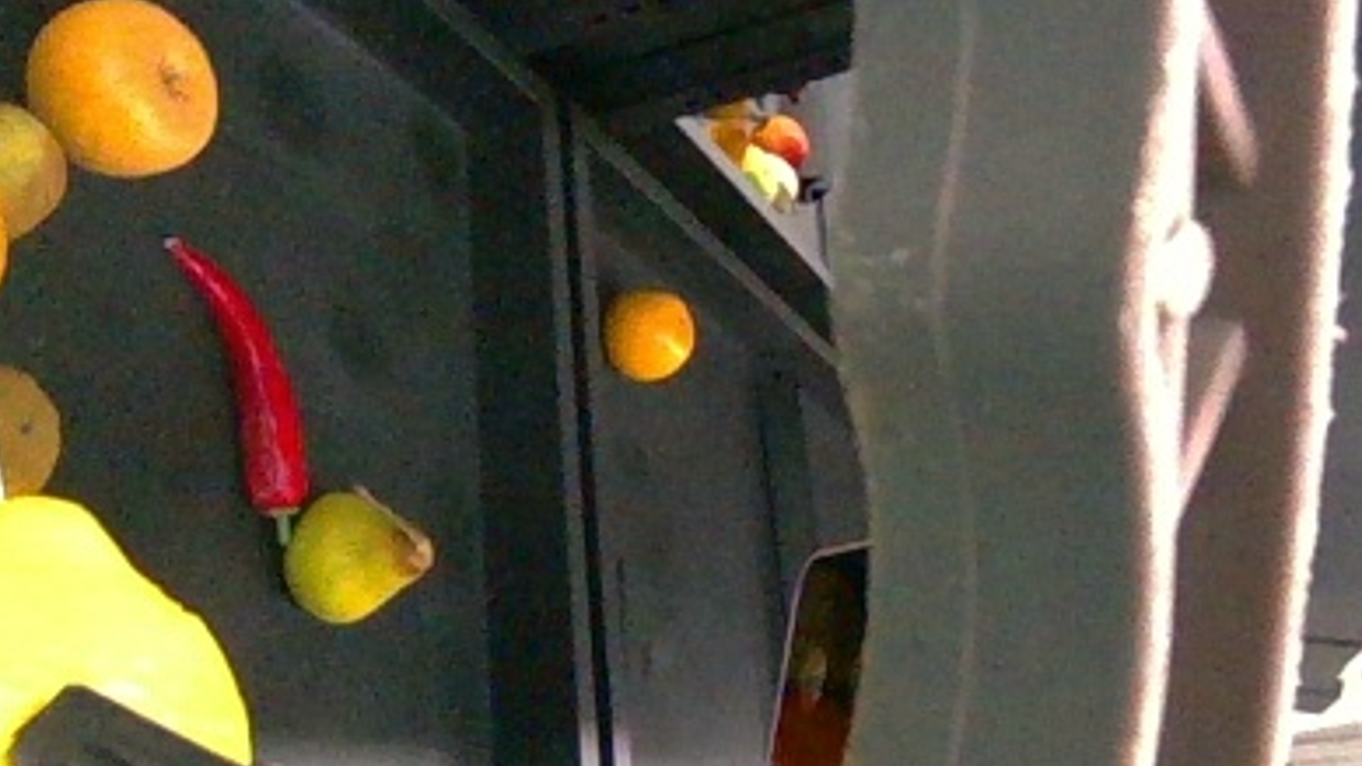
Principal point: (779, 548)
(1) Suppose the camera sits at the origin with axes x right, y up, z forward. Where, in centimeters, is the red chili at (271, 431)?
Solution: (-26.8, 5.8, 73.4)
